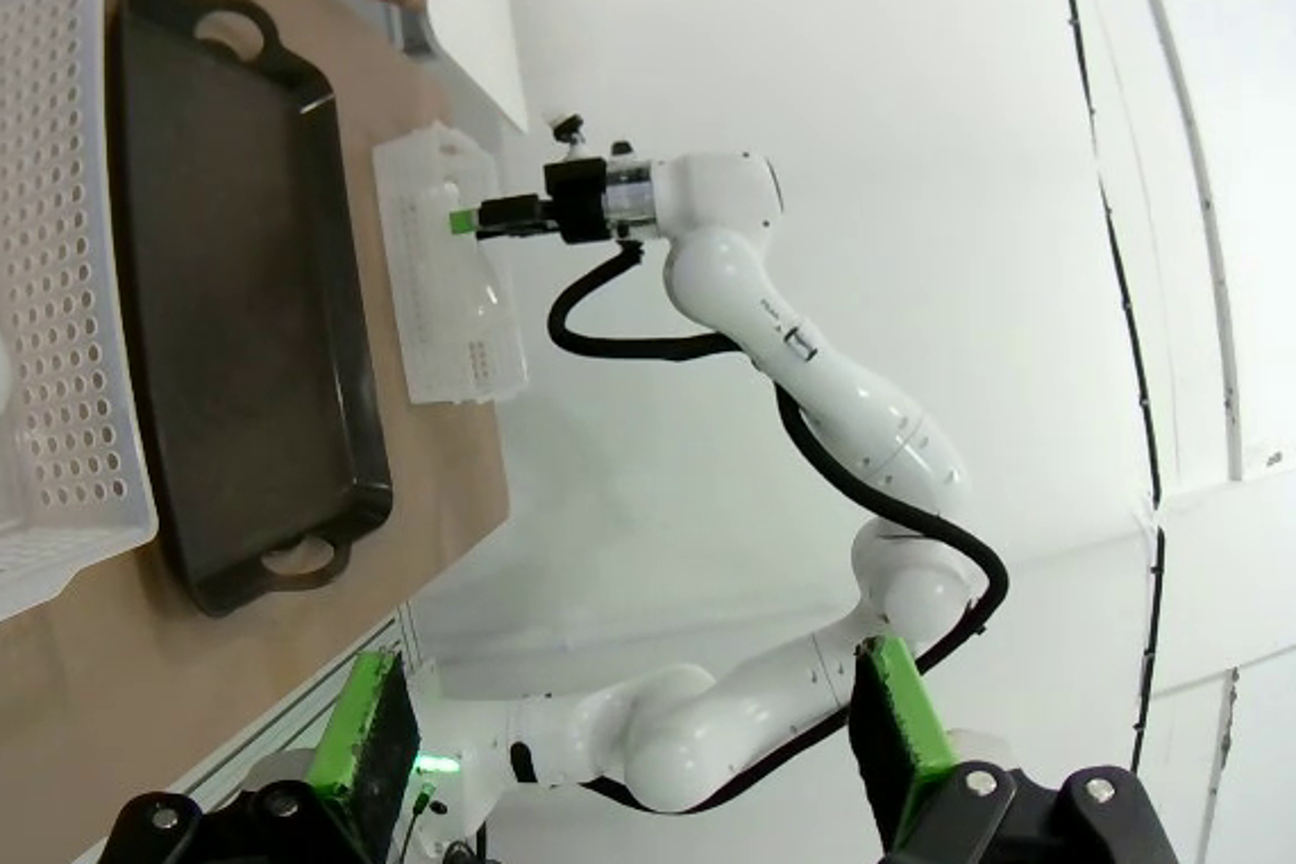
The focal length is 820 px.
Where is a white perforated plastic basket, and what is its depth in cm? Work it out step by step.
Location: (461, 345)
Edges: (428, 131), (470, 400)
Apparent size = √((470 − 428)² + (400 − 131)²) = 272 px
Actual size ≈ 27.4 cm
Distance from the camera = focal length × actual size ÷ apparent size = 820 × 27.4 ÷ 272 = 82.6 cm
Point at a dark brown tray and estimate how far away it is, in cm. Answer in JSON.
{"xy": [234, 236], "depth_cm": 52.2}
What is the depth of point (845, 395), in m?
0.752
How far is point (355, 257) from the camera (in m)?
0.666
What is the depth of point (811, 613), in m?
1.834
